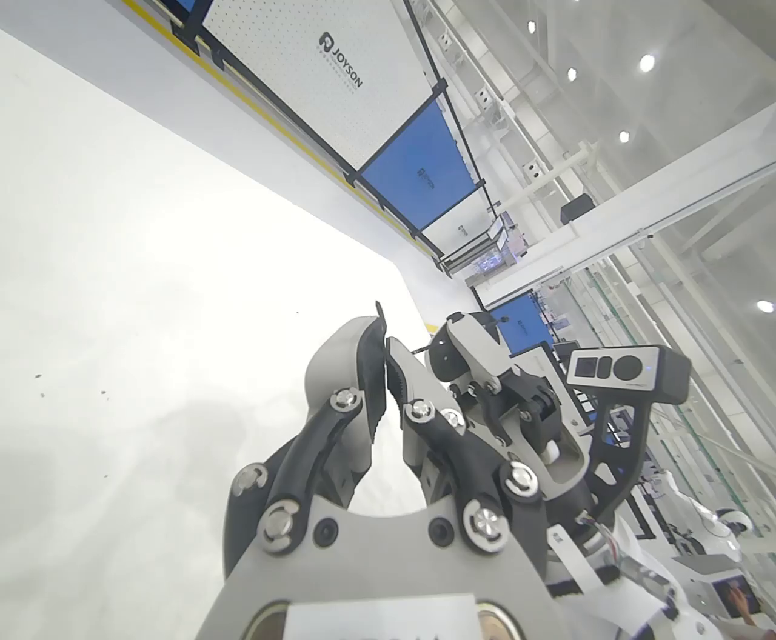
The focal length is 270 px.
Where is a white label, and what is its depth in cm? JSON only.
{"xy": [434, 616], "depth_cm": 4.8}
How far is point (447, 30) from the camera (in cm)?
359.8
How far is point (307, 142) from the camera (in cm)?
209.8
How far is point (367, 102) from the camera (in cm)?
194.9
